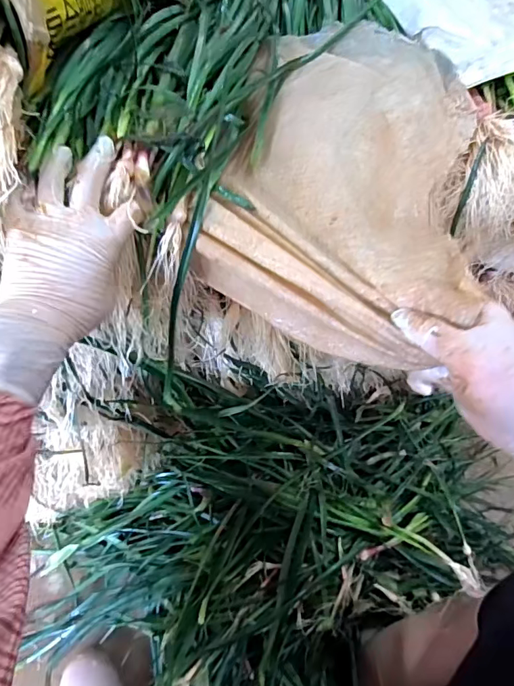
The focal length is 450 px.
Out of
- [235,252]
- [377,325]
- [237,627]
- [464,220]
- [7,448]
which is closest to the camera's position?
[7,448]

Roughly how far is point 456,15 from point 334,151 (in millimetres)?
288

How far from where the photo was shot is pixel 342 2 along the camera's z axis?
0.54m

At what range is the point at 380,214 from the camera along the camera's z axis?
1.270 ft

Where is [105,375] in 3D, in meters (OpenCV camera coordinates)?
(-0.168, 0.036, 0.496)

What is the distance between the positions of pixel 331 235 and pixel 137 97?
0.777 ft

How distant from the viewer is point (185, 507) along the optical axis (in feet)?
2.15

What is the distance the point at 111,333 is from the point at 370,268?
0.25m

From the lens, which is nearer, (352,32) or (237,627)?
(352,32)

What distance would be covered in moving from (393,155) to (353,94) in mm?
87

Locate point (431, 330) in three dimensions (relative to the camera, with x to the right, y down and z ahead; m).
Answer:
(0.114, -0.008, 0.294)

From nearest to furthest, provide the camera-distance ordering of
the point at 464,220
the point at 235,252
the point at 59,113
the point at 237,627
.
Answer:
the point at 235,252 < the point at 59,113 < the point at 464,220 < the point at 237,627

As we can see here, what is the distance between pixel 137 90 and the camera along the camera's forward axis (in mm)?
434

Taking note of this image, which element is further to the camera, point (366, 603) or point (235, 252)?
point (366, 603)

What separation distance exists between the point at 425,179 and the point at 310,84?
0.16m

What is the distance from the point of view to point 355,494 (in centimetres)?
63.9

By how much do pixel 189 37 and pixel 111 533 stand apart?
66.0 cm

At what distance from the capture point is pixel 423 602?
653mm

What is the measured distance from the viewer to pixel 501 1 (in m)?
0.54

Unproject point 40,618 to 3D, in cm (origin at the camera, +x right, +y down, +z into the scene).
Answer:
(-33.0, 41.9, 68.4)

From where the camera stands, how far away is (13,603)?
221 mm

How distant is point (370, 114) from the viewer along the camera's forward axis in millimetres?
456

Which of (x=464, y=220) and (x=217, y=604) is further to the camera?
(x=217, y=604)
